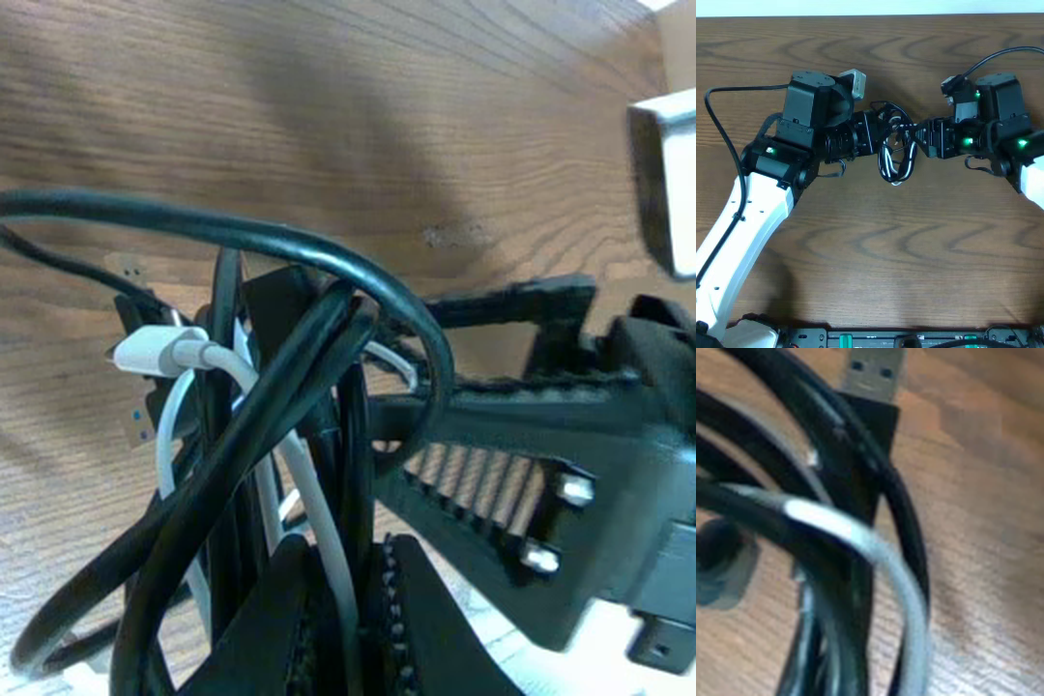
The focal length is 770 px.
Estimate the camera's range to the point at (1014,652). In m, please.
around 0.241 m
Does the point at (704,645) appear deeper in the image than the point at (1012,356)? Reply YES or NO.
YES
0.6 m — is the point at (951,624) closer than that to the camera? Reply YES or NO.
YES
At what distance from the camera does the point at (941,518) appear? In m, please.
around 0.256 m
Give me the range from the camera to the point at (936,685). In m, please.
around 0.252 m
